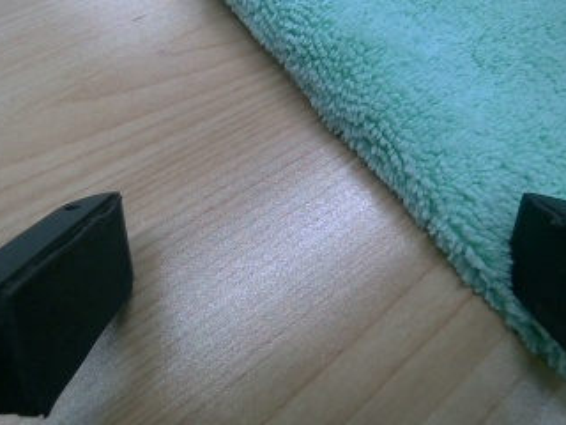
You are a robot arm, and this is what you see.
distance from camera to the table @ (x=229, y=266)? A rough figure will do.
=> roughly 0.10 meters
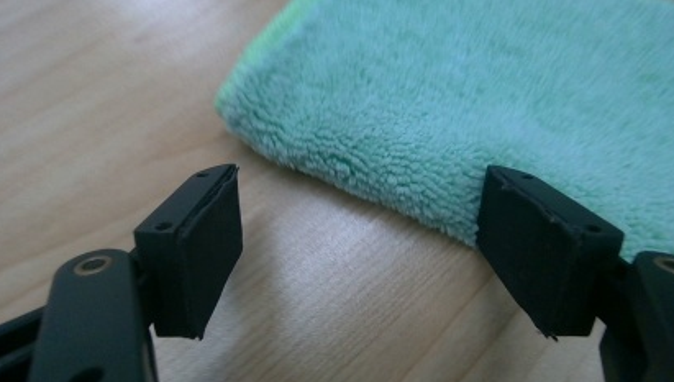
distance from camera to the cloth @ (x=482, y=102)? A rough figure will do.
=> roughly 0.12 meters
